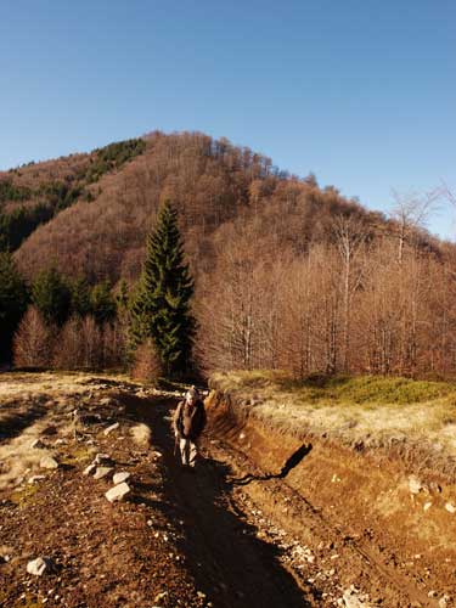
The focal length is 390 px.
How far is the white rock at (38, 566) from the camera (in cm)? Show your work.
Edges: (26, 566), (51, 566)
True span ≈ 33.6 cm
Apparent span = 51 − 26 = 25 px
Depth = focal length × true span ÷ apparent span = 390 × 33.6 ÷ 25 = 524.2 cm
